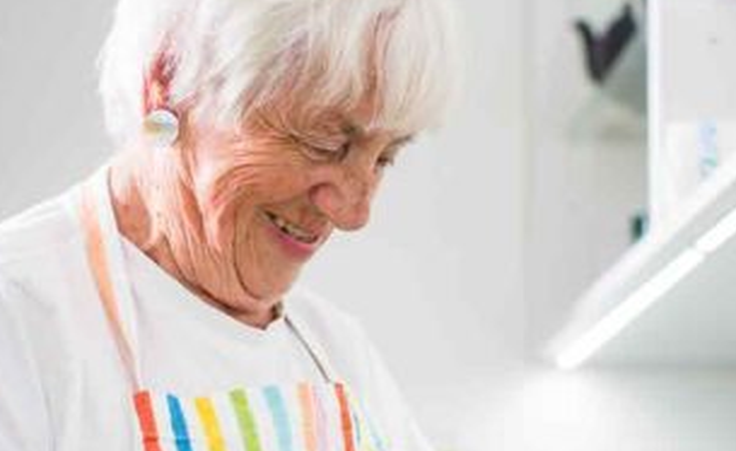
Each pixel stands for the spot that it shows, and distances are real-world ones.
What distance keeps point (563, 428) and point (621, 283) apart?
848mm

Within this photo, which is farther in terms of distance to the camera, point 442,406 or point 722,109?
point 442,406

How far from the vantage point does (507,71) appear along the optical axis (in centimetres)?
322

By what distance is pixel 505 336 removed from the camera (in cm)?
316

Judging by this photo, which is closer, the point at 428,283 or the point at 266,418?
the point at 266,418

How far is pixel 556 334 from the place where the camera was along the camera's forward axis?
2.95 m

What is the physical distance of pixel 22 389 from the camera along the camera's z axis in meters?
1.39

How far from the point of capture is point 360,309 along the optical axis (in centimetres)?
315

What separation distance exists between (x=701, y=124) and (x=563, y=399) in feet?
3.78

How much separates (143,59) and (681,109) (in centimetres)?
88

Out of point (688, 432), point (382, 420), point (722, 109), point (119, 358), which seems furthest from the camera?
point (688, 432)

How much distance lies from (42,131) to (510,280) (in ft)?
2.52

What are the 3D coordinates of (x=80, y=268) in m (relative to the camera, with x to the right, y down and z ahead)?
(-0.21, 0.03, 1.49)

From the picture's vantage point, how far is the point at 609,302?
2.44m

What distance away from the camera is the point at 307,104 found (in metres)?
1.46

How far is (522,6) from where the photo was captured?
323 centimetres

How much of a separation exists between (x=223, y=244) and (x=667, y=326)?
1.25 metres

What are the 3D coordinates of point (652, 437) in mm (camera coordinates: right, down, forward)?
(441, 329, 3112)

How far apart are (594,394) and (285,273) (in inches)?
64.5

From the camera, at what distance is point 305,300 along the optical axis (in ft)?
5.71

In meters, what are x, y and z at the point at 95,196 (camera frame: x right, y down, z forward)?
(-0.21, -0.02, 1.56)

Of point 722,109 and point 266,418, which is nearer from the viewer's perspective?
point 266,418

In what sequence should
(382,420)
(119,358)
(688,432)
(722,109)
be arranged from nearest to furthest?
1. (119,358)
2. (382,420)
3. (722,109)
4. (688,432)
